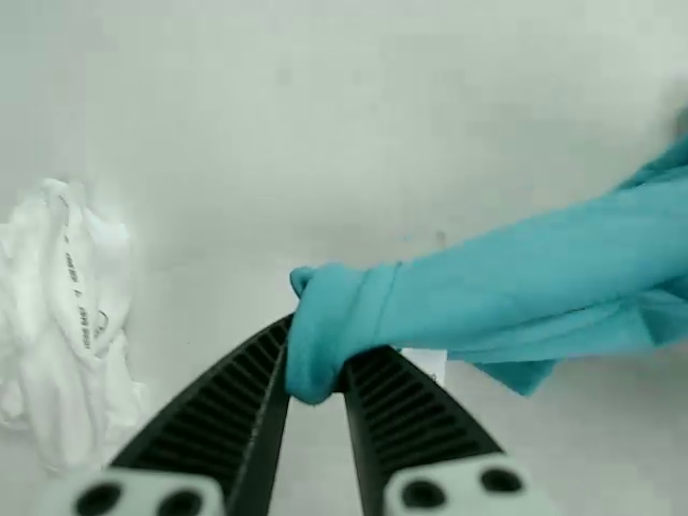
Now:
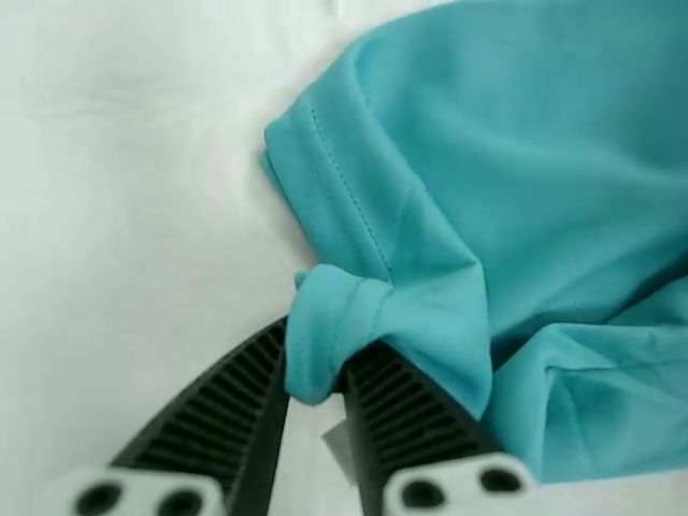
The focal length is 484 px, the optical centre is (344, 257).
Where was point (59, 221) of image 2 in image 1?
hidden
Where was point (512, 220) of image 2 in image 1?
[551, 375]
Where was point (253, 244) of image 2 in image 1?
hidden
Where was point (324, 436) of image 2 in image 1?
hidden
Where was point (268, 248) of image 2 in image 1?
hidden
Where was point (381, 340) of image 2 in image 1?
moved
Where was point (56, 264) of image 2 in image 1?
hidden
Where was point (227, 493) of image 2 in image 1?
on the gripper
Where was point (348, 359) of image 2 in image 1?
on the gripper
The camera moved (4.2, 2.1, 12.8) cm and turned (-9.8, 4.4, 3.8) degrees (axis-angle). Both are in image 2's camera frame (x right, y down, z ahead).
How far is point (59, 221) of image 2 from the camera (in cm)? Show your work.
Same point in image 1: hidden, so can't triangulate
Estimated depth ≈ 18.7 cm
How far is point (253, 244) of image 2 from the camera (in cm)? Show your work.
Same point in image 1: hidden, so can't triangulate
Estimated depth ≈ 17.1 cm
